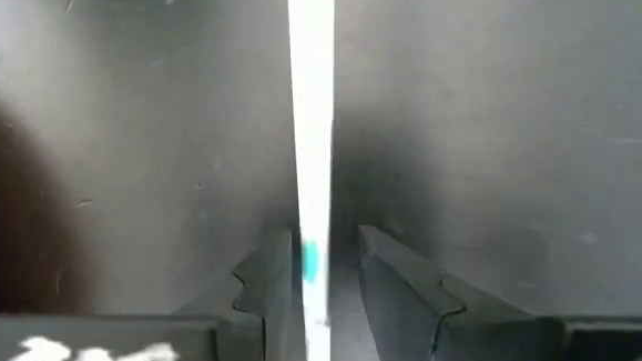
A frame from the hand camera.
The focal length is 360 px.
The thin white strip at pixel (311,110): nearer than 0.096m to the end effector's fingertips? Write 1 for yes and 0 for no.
1

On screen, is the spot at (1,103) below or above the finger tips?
above

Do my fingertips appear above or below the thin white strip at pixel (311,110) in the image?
below

